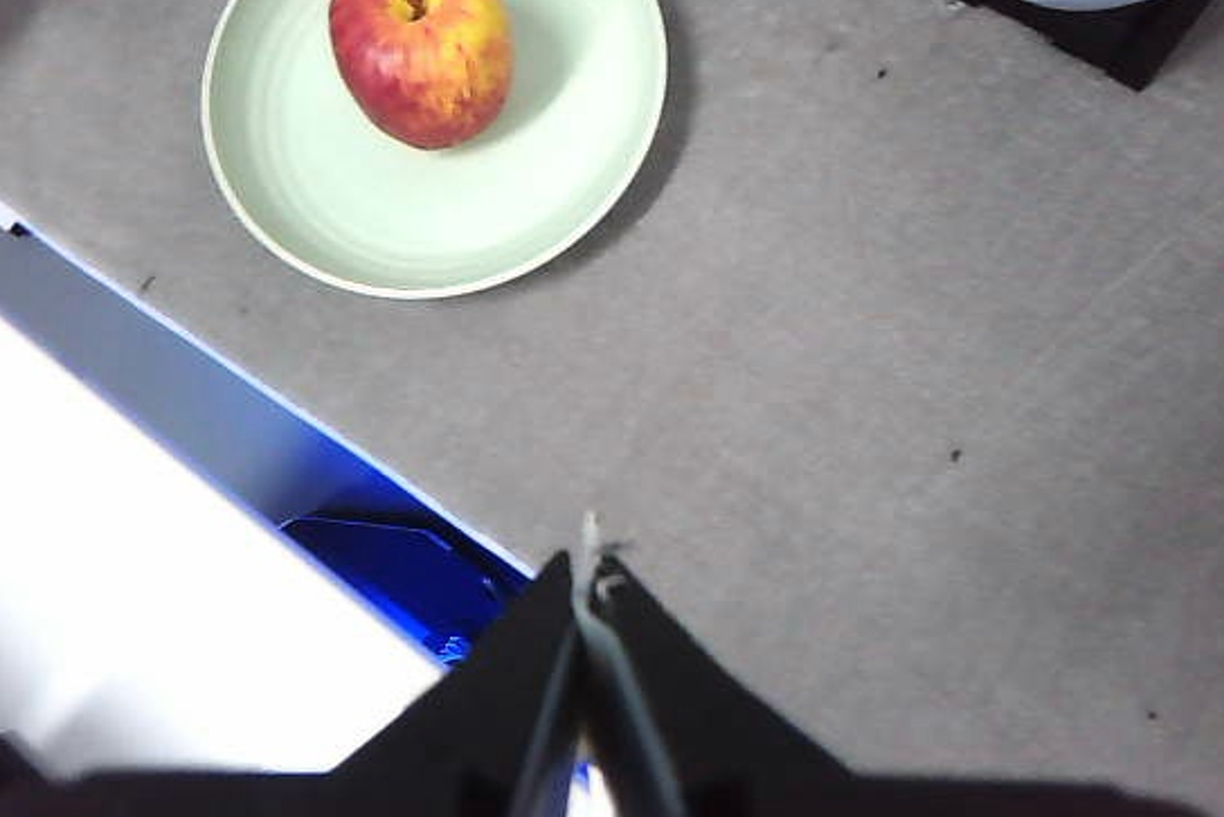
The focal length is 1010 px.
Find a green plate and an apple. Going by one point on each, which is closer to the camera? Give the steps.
Green plate: at (545, 138), depth ≈ 43.7 cm
Apple: at (421, 41), depth ≈ 38.2 cm
Compare the depths: 38.2 < 43.7
Closer to the camera: apple
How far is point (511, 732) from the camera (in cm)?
8.5
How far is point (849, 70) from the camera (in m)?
0.435
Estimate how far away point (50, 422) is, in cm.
42.9
